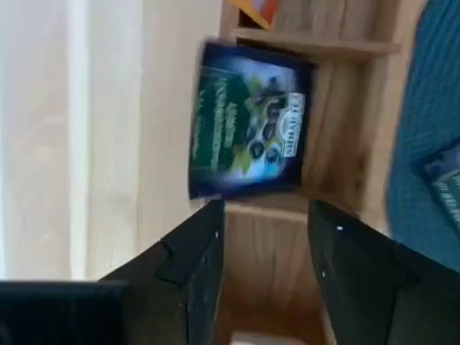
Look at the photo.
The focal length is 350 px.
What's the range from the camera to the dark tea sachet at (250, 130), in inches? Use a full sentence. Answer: The distance from the camera to the dark tea sachet at (250, 130) comes out to 6.2 inches.
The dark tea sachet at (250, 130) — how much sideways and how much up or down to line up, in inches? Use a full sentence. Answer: To line the gripper up with the dark tea sachet at (250, 130), it should move 0.2 inches to the left and 0.5 inches up.
